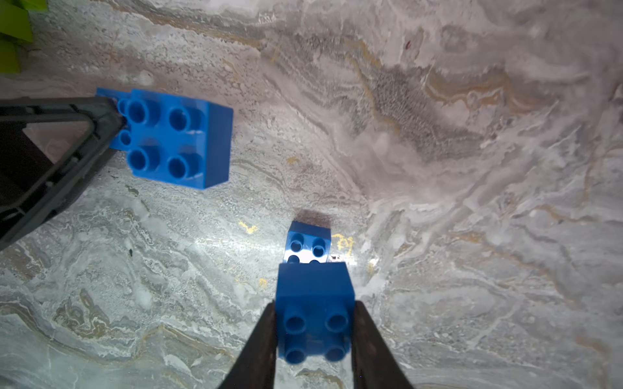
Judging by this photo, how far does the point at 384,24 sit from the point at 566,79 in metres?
0.126

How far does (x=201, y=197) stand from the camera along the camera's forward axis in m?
0.175

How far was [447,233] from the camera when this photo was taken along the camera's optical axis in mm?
170

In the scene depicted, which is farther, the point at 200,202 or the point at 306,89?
the point at 200,202

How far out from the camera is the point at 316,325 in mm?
87

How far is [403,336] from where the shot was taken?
191mm

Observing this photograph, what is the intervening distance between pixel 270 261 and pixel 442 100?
17.2cm

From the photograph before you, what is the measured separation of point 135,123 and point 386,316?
0.210 m

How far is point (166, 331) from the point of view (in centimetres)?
20.3

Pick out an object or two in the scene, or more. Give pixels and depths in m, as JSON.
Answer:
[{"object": "loose blue brick", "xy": [308, 240], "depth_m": 0.159}, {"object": "single blue brick", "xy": [315, 289], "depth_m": 0.088}]

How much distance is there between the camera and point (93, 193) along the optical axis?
179mm

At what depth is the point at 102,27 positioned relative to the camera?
0.154 meters

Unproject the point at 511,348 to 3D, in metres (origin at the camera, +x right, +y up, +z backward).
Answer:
(0.171, -0.127, -0.187)

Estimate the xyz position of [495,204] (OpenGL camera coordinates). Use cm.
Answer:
(13.8, -1.0, -16.4)

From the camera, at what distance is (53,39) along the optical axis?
6.19 inches

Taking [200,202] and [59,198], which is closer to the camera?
[59,198]

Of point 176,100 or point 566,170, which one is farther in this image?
point 566,170

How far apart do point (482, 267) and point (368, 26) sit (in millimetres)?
190
